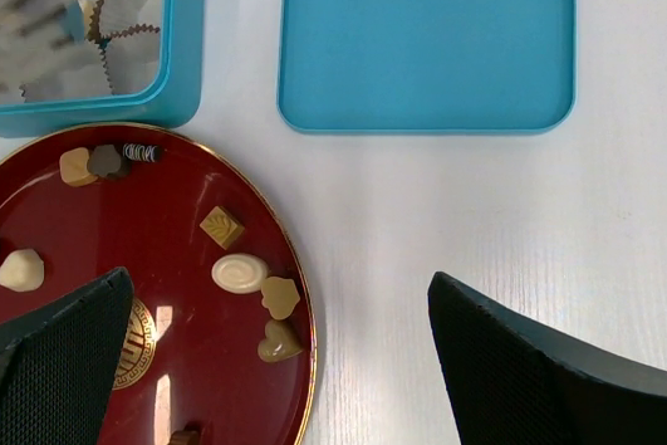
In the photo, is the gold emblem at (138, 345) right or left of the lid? left
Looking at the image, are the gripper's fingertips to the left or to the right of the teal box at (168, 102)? right
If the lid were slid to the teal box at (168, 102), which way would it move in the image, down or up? down
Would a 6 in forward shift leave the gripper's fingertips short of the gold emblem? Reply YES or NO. NO
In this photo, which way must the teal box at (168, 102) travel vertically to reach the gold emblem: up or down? down
